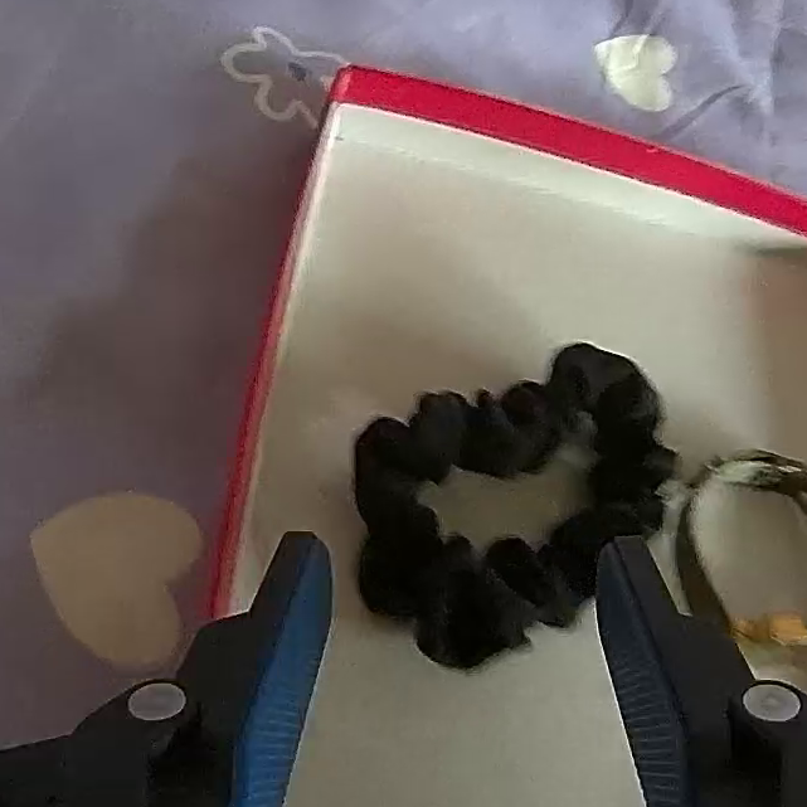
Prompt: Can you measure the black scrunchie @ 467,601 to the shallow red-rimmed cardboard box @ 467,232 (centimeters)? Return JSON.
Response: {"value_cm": 10.8}

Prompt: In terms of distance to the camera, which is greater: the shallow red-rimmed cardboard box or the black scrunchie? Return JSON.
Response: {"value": "shallow red-rimmed cardboard box"}

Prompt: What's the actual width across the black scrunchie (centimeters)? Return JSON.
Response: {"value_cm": 5.4}

